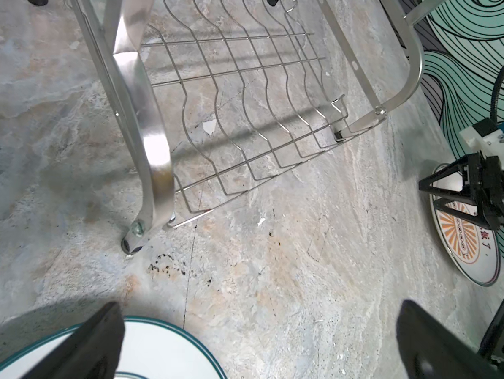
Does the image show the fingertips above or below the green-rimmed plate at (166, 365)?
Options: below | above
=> above
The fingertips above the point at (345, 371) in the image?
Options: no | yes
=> yes
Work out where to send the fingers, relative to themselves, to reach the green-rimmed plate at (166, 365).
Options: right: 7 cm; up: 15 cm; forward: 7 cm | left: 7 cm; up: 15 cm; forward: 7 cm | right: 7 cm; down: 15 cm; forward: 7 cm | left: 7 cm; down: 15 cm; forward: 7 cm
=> left: 7 cm; down: 15 cm; forward: 7 cm
